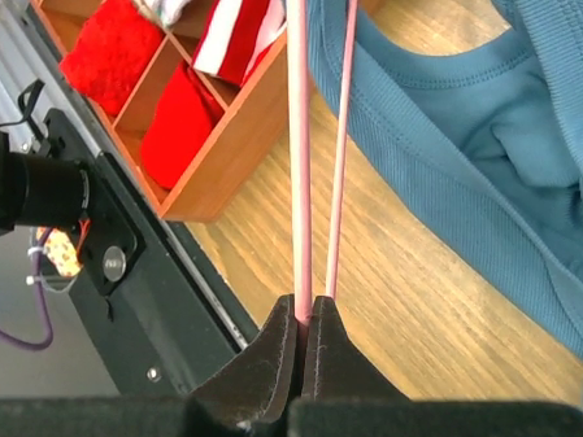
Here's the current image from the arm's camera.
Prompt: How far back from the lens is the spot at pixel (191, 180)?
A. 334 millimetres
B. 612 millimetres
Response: A

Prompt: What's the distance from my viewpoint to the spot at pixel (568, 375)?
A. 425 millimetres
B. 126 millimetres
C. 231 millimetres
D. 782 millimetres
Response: C

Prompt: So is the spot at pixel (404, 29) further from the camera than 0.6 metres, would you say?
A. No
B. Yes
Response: A

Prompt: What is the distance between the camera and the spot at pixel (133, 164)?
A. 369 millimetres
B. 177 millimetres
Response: A

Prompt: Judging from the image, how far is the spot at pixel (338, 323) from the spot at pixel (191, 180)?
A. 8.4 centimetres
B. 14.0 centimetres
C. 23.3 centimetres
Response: C

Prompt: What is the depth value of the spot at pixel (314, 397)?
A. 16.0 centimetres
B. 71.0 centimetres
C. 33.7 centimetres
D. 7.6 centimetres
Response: D

